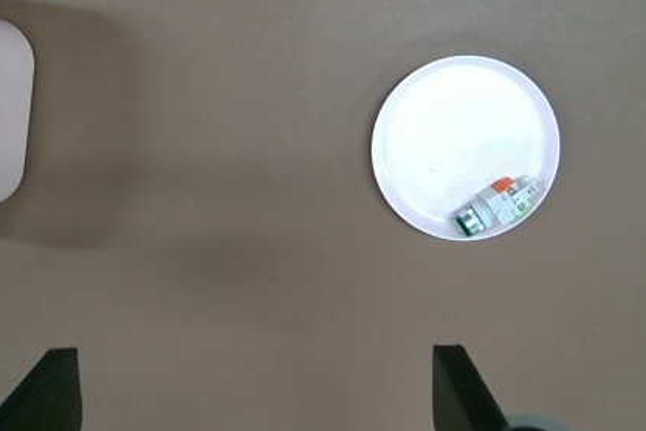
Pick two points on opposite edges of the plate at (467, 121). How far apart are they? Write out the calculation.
Physical size ≈ 18.9 cm
Edge pixels: (372, 148), (560, 148)
Size in pixels = 560 − 372 = 188 px
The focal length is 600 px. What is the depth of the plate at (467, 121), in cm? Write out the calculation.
Distance from the camera = focal length × physical size ÷ size in pixels = 600 × 18.9 ÷ 188 = 60.3 cm
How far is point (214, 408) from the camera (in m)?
0.664
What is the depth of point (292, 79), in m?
0.622
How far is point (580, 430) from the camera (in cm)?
63.9
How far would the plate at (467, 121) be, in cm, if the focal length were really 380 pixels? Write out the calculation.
Distance from the camera = focal length × physical size ÷ size in pixels = 380 × 18.9 ÷ 188 = 38.2 cm
